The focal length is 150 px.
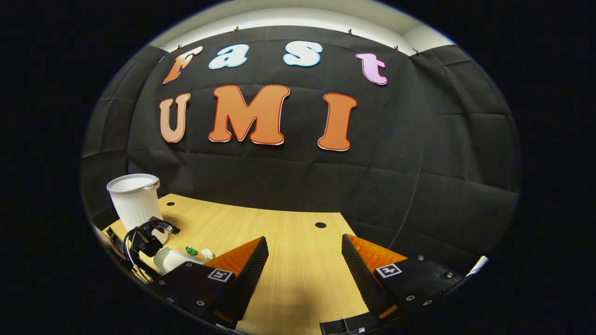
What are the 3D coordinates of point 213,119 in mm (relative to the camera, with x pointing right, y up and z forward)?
(-369, 252, 530)

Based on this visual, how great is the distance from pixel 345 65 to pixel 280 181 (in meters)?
0.738

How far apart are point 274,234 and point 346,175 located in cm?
45.9

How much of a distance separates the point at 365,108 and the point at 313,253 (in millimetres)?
745

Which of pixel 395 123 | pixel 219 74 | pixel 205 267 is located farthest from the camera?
pixel 395 123

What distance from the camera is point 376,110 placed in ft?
2.066

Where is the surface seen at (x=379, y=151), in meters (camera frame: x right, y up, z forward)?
(0.422, 0.118, 0.697)

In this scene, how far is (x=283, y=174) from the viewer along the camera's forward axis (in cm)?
66.1

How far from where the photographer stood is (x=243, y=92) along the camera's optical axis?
0.512 meters

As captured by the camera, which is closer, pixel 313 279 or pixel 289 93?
pixel 313 279

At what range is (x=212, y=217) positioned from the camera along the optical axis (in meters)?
0.525

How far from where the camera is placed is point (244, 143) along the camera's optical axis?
1.931 feet

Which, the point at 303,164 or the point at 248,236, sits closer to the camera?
the point at 248,236

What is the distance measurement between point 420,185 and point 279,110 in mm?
879

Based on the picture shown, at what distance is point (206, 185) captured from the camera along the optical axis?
0.625 m

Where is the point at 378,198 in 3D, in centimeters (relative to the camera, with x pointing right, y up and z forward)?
(44.7, -17.3, 73.8)

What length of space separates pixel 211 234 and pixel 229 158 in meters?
0.367

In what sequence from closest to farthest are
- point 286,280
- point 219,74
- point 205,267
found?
point 205,267 < point 286,280 < point 219,74

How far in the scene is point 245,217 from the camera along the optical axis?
0.584 m

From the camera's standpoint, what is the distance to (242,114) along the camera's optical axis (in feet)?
1.775

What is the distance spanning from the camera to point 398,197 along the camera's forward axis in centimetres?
72.4

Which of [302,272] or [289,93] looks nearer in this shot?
[302,272]

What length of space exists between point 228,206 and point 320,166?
1.631 feet
